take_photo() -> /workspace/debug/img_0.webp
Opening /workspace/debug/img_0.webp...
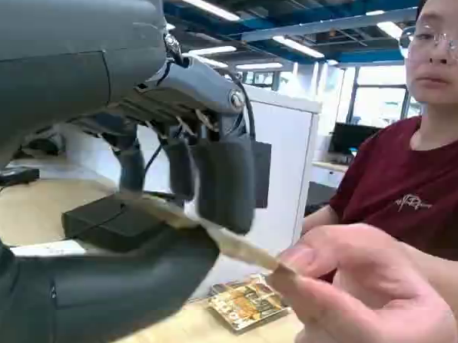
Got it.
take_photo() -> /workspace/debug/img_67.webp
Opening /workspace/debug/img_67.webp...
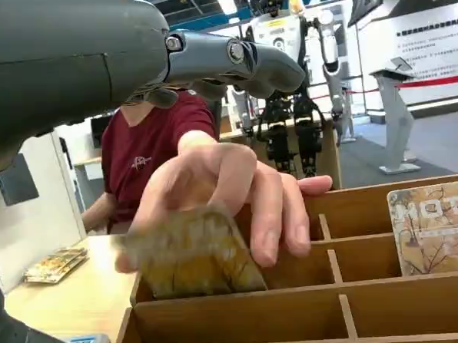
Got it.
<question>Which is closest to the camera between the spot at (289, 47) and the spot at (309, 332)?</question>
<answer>The spot at (309, 332), I think.</answer>
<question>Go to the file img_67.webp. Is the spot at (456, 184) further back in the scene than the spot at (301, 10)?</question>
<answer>No</answer>
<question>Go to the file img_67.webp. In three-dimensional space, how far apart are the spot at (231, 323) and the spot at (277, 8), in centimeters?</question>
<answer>~173.5 centimeters</answer>
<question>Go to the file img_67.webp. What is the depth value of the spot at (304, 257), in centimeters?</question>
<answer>15.4 centimeters or so.</answer>
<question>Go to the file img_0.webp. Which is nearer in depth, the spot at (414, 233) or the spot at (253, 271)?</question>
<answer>I'd say the spot at (253, 271).</answer>
